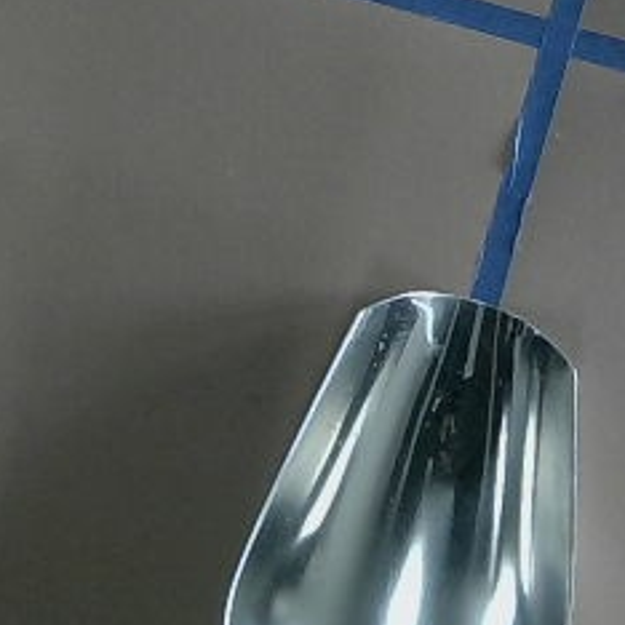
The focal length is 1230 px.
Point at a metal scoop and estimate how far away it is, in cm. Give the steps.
Position in the image: (396, 612)
Opposite edges: (231, 587), (570, 587)
Size in pixels = 570 - 231 = 339 px
Physical size ≈ 10.0 cm
Depth = focal length × physical size / size in pixels = 1230 × 10.0 / 339 = 36.3 cm
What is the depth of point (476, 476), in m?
0.373
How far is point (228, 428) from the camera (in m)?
0.392
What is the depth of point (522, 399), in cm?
38.3
